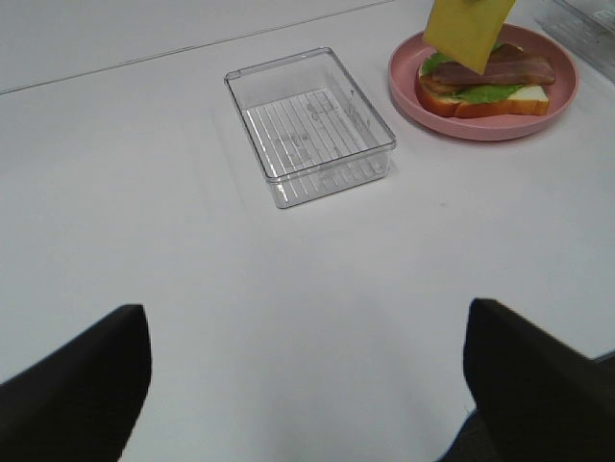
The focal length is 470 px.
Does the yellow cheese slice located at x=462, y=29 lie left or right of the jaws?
right
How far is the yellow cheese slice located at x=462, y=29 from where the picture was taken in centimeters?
48.2cm
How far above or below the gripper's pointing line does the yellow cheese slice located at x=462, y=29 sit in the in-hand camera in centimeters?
up 7.1cm
